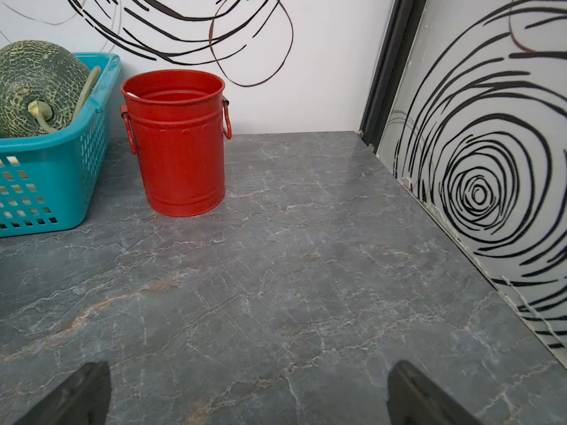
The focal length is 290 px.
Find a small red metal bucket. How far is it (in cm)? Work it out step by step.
Pixel: (183, 145)
Opposite edges: (170, 69), (186, 216)
Size in the image = sqrt((186 - 170)^2 + (216 - 69)^2) = 148 px
Actual size ≈ 14.9 cm
Depth = focal length * actual size / size in the image = 290 * 14.9 / 148 = 29.2 cm
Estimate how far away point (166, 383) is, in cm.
18.9
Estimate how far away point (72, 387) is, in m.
0.079
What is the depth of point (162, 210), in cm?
31.3
